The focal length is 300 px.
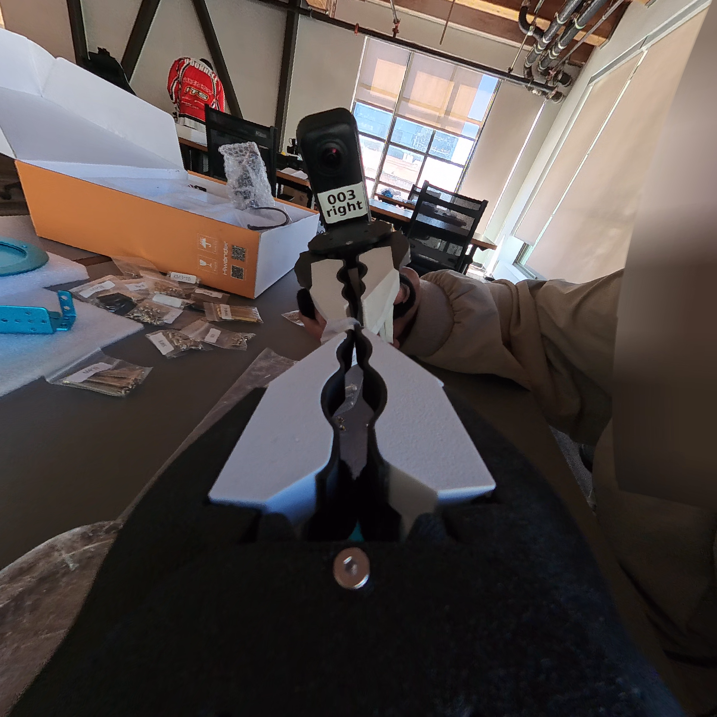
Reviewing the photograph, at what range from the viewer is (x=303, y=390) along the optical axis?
0.094 meters

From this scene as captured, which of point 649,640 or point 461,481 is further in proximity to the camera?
point 649,640

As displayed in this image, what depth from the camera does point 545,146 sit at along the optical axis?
472.5cm

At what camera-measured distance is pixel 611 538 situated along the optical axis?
288mm

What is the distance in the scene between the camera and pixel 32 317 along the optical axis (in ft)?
0.758

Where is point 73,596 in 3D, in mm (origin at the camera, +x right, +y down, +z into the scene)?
(-115, 96, 121)

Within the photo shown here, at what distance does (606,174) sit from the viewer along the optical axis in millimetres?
2963

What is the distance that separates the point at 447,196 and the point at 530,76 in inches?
183.60

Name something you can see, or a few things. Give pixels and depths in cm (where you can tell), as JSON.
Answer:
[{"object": "blue bracket", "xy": [35, 314], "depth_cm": 23.0}, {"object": "dark table", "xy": [97, 446], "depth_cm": 18.4}, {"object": "open orange-and-white box", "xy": [155, 229], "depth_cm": 36.4}, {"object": "bag", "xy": [351, 391]}]

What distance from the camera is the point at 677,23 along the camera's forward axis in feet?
8.494

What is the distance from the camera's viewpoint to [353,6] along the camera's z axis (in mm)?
4629

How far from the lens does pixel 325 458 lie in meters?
0.072

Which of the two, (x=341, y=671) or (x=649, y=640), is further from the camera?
(x=649, y=640)

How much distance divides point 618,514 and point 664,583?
0.181 feet

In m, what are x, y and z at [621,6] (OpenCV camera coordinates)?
(3.102, -4.152, 3.552)

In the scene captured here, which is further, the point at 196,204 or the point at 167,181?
the point at 167,181

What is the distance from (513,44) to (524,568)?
678.1 cm

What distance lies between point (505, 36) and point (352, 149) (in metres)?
6.288
